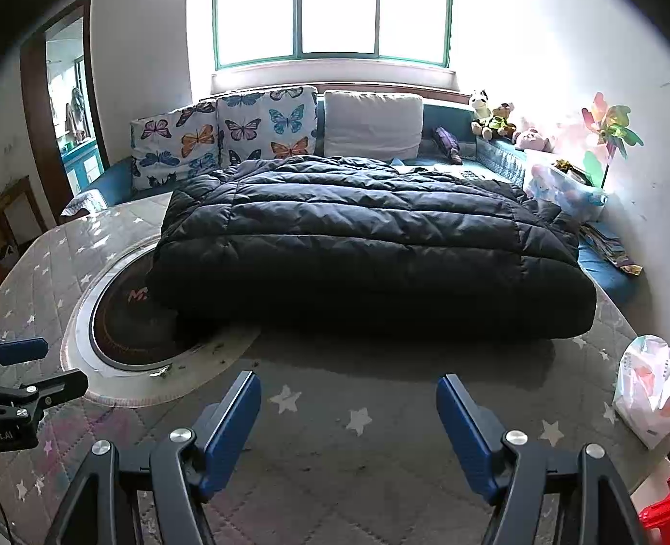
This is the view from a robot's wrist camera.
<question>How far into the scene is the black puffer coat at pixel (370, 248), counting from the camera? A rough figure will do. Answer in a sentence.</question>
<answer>From the viewpoint of this photo, the black puffer coat at pixel (370, 248) is 208 mm away.</answer>
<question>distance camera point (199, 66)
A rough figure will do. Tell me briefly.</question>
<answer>From the lens, point (199, 66) is about 1342 mm away.</answer>
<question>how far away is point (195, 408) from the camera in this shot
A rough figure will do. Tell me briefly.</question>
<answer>The camera's distance to point (195, 408) comes out to 181 mm.</answer>
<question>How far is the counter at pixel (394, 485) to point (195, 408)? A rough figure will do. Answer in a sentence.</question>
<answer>A straight line from the counter at pixel (394, 485) to point (195, 408) would be 144 mm long.</answer>
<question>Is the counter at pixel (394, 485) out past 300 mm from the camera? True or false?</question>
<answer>false</answer>
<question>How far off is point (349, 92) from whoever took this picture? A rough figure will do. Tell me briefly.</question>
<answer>Point (349, 92) is at a depth of 1290 mm.</answer>
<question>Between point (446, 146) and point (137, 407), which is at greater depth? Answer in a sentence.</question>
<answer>Given point (446, 146) and point (137, 407), the farther one from the lens is point (446, 146).</answer>
